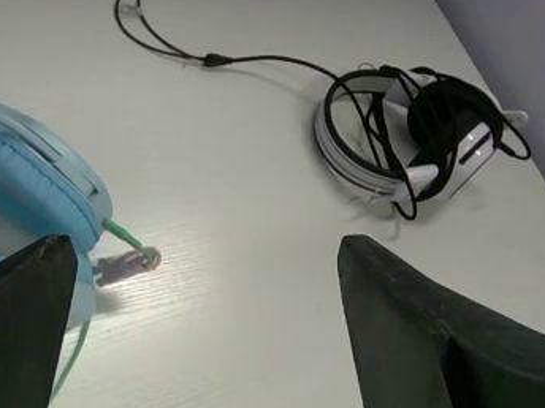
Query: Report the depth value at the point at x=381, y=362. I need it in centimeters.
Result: Its depth is about 11.4 cm.
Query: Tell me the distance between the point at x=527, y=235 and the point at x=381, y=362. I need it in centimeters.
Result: It's about 68.0 cm.
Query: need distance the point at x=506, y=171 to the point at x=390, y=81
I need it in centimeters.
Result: Estimated: 20.8 cm.
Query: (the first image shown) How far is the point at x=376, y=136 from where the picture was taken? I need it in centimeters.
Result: 65.6 cm.
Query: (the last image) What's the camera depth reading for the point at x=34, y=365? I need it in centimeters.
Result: Its depth is about 11.9 cm.
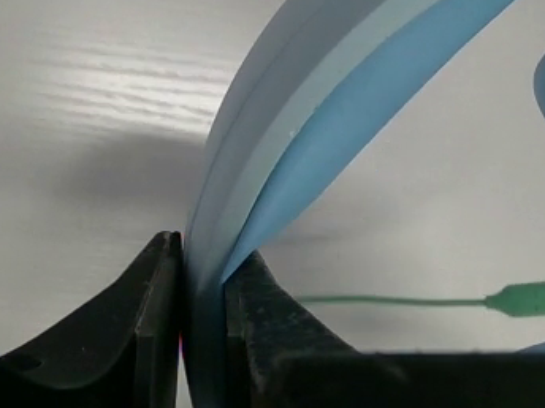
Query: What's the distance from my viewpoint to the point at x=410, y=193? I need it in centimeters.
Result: Roughly 35.0 cm from the viewpoint.
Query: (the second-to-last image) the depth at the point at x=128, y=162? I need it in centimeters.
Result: I'd say 51.4 cm.
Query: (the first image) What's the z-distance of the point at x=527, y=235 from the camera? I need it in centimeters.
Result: Roughly 73.7 cm from the viewpoint.
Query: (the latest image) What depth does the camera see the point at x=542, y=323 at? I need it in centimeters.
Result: The depth is 39.2 cm.
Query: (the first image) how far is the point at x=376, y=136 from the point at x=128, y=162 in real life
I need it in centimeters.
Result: The distance is about 27.1 cm.
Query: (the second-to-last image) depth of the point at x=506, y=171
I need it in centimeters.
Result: Depth: 77.8 cm.
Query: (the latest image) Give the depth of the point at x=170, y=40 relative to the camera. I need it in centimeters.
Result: It's roughly 28.9 cm from the lens.
